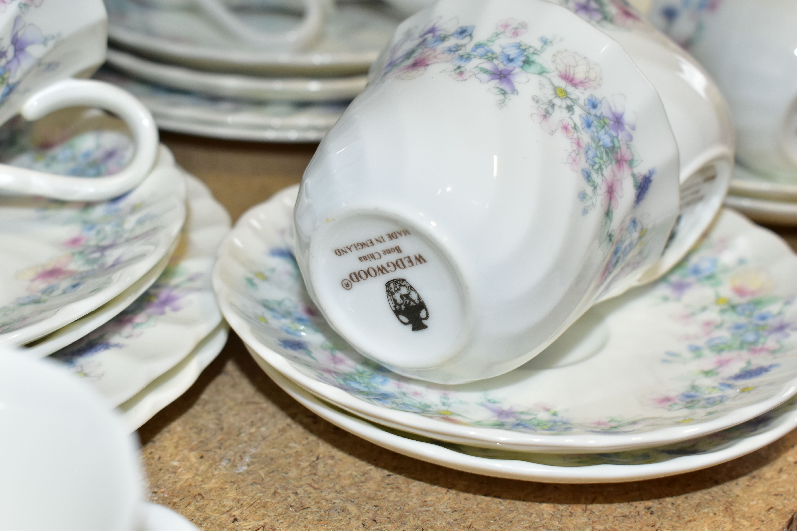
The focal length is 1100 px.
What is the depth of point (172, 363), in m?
0.25
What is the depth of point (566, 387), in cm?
26.9
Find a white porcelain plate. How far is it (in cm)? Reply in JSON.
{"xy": [239, 83], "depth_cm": 35.3}
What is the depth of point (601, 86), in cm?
25.2
